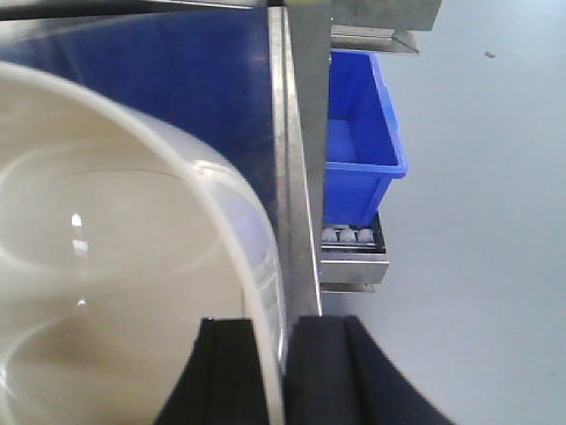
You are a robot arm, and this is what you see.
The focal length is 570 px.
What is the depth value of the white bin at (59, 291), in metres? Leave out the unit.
0.18
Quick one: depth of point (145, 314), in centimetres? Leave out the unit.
18
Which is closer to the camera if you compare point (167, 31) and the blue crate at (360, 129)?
point (167, 31)
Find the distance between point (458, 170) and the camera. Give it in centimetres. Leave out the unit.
154
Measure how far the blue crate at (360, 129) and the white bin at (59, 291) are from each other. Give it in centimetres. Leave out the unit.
109
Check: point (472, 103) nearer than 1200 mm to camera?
nope
